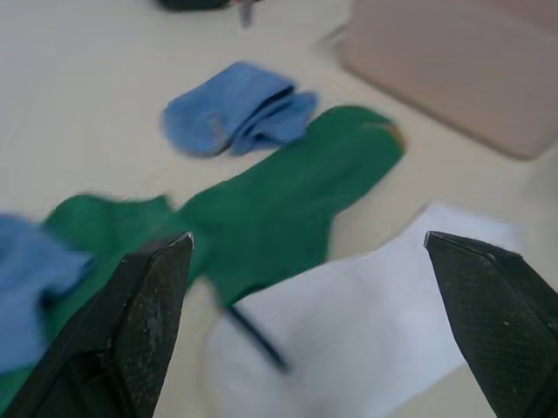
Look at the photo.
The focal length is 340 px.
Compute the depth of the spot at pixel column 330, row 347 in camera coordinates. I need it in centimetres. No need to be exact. 18 centimetres.
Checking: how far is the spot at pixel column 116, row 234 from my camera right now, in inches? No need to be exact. 8 inches.
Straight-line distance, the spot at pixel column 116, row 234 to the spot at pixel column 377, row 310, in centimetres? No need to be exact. 16 centimetres.
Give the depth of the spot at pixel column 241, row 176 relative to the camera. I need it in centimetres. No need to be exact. 24 centimetres.
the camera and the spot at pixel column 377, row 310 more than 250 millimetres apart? No.
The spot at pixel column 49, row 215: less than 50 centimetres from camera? Yes.
